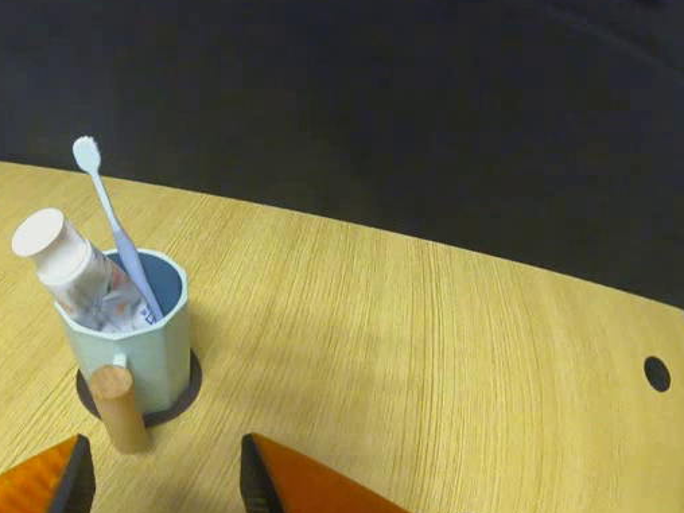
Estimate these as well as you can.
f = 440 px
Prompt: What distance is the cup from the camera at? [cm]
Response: Close to 19.6 cm.

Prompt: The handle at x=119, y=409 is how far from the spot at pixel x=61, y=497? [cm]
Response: About 10.7 cm.

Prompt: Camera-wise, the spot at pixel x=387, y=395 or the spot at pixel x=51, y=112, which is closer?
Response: Should be the spot at pixel x=387, y=395.

